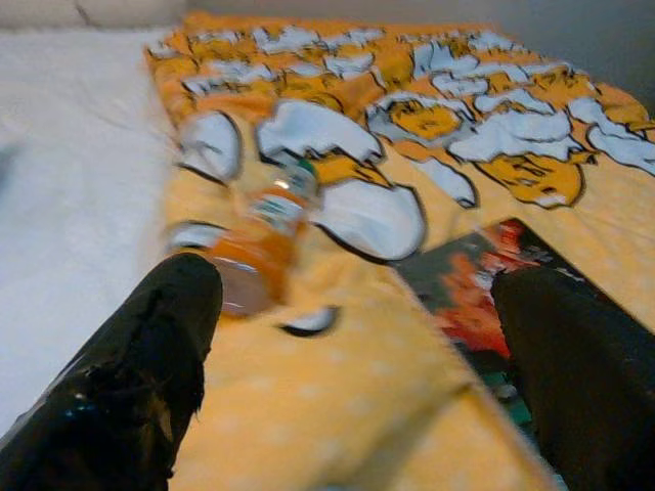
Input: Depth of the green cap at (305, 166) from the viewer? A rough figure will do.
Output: About 17 in.
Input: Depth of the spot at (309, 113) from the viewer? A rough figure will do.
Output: About 19 in.
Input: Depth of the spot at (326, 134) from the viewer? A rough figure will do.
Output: About 19 in.
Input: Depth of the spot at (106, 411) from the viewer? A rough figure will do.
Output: About 2 in.
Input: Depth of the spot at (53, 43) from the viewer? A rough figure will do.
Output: About 37 in.
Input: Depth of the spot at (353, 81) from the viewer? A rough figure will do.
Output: About 28 in.
